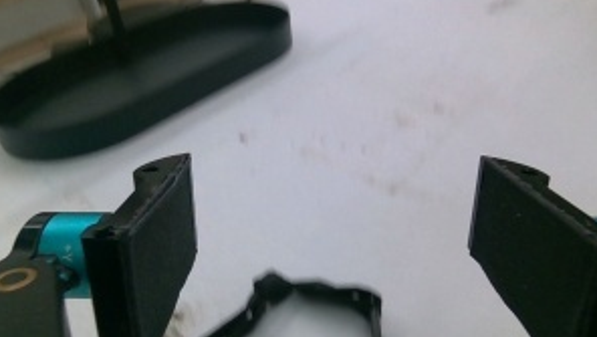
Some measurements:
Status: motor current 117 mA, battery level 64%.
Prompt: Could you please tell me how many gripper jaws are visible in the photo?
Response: There are two gripper jaws visible, one on each side.

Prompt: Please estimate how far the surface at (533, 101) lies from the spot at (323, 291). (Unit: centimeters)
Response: Estimated: 22.6 cm.

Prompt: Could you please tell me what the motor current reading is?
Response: The motor current is 117 mA.

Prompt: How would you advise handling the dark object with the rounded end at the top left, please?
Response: I'd suggest gripping it gently by its raised rim and keeping it level as it is lifted.

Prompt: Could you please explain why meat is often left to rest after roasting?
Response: Resting lets the juices settle back through the meat, so less is lost when it is carved.

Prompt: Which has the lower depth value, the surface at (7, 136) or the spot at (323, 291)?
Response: The spot at (323, 291) is nearer the lens.

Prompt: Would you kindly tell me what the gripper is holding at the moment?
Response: The gripper doesn't appear to be holding anything, as the space between its jaws is empty.

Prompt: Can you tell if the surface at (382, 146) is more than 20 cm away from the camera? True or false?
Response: true

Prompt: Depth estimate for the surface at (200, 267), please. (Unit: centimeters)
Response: 22.6 cm from the camera.

